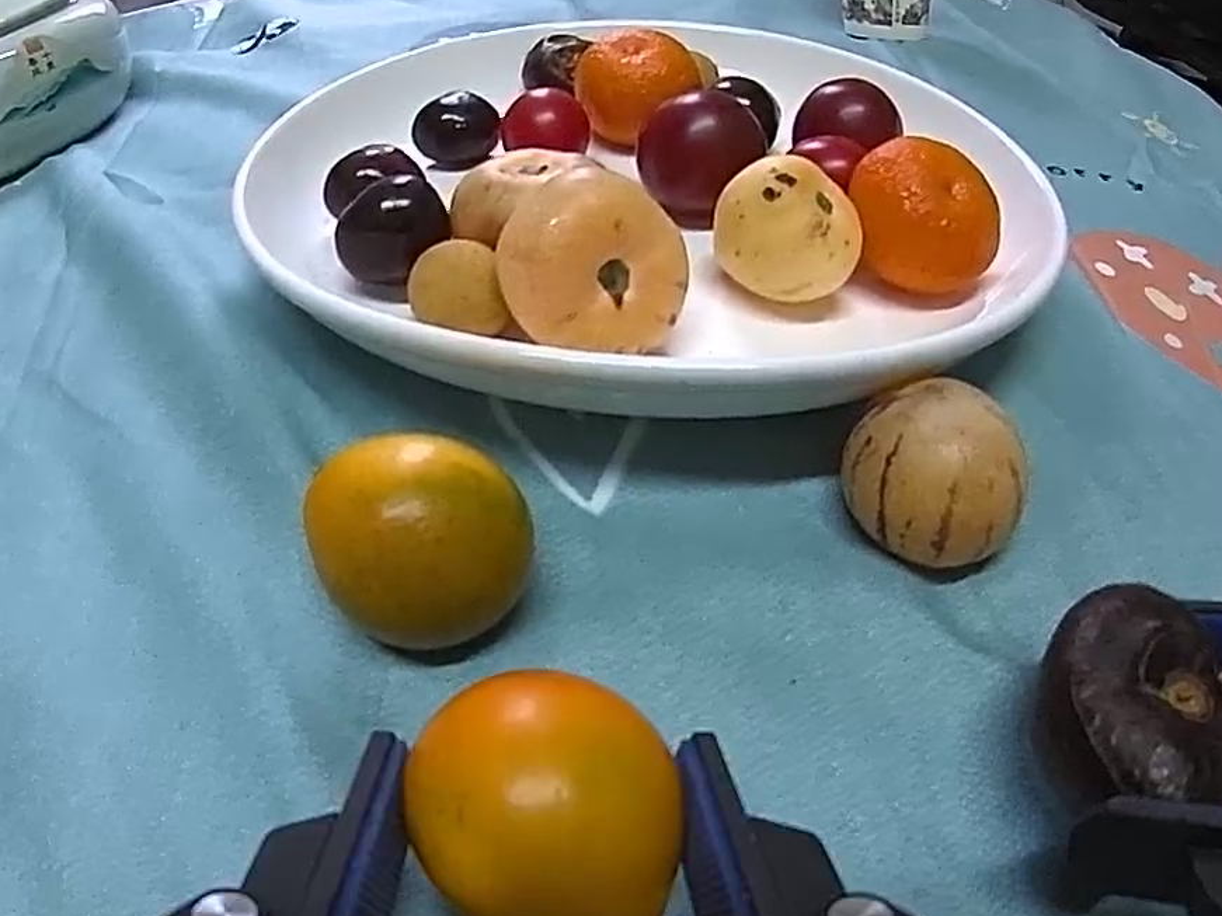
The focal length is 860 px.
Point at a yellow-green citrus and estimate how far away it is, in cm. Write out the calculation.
Position in the image: (417, 539)
Edges: (386, 434), (457, 647)
Span in pixels = √((457 − 386)² + (647 − 434)²) = 225 px
True span ≈ 4.0 cm
Distance from the camera = focal length × true span ÷ span in pixels = 860 × 4.0 ÷ 225 = 15.3 cm
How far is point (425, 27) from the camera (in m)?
0.423
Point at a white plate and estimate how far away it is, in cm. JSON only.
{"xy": [1031, 277], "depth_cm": 18.7}
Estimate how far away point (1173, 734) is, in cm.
10.4
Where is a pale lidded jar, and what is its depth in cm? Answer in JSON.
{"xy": [7, 80], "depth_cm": 30.0}
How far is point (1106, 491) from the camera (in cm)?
18.2
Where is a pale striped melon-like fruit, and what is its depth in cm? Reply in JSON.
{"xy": [933, 473], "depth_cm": 15.5}
